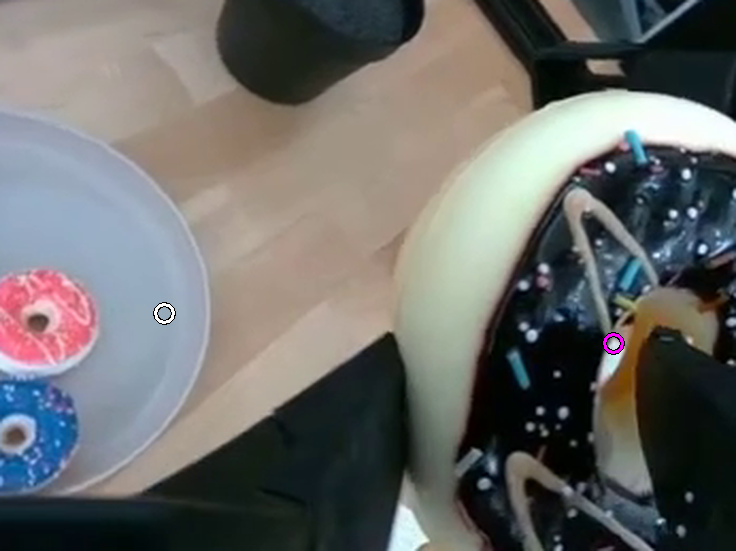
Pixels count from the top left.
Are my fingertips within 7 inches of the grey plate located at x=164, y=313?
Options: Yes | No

No

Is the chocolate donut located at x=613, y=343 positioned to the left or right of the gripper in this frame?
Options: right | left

right

